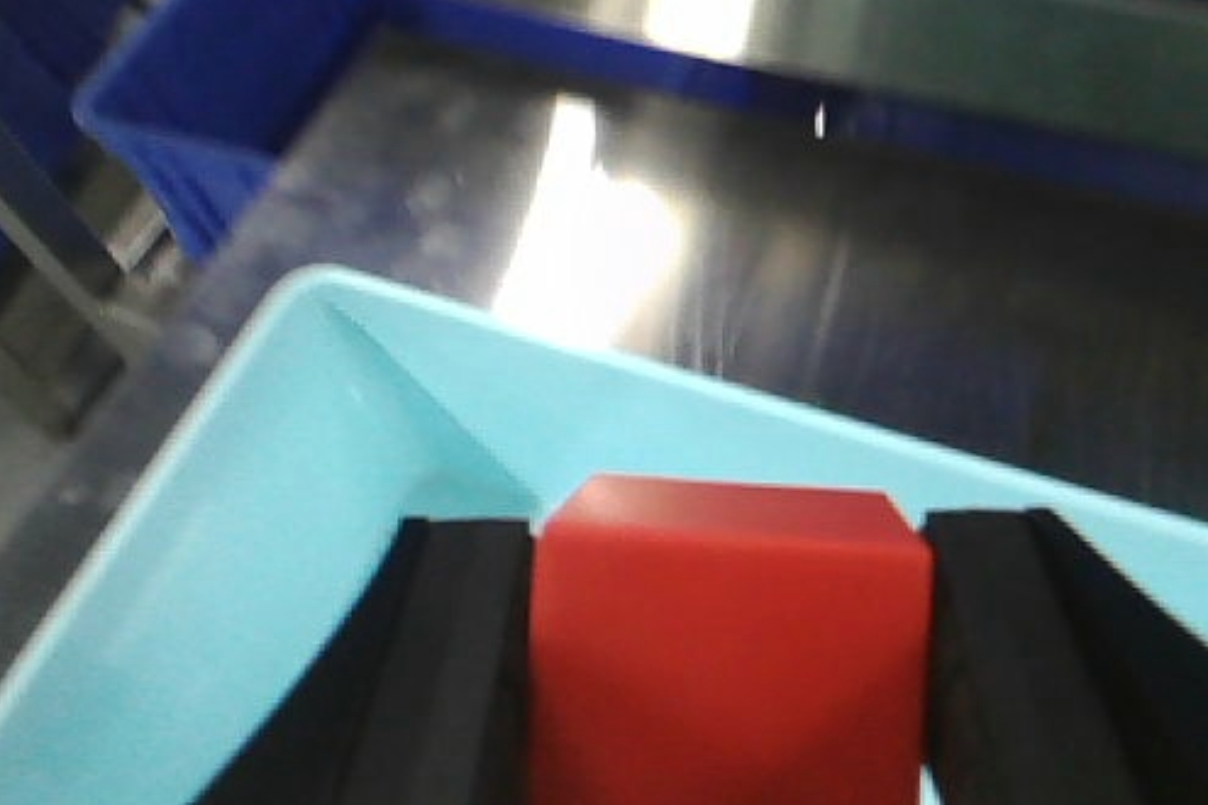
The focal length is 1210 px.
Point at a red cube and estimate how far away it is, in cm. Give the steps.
Position in the image: (730, 635)
Endpoints: (532, 683), (922, 688)
Span in pixels = sqrt((922 - 532)^2 + (688 - 683)^2) = 390 px
Actual span ≈ 3.3 cm
Depth = focal length * actual span / span in pixels = 1210 * 3.3 / 390 = 10.2 cm
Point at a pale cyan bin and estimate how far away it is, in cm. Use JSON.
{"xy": [372, 403], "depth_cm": 36.6}
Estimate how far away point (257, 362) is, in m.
0.33
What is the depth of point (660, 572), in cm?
10.2
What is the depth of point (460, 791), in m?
0.08
